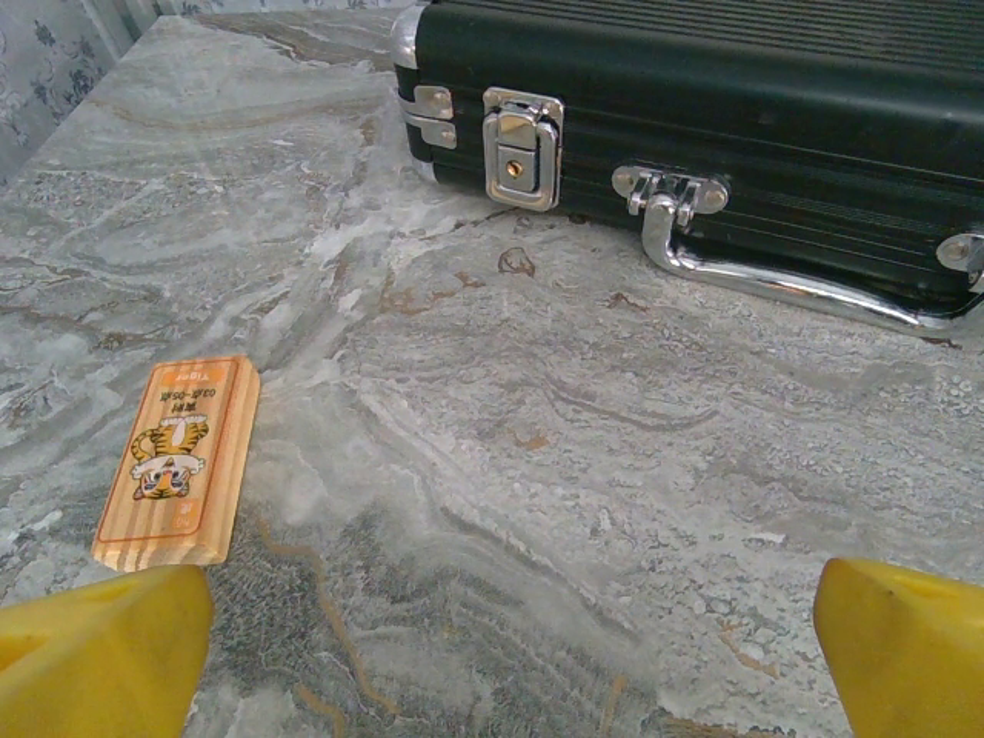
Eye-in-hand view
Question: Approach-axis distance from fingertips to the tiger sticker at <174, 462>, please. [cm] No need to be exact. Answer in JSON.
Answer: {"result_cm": 7}

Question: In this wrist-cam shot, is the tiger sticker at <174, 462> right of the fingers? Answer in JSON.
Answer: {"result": false}

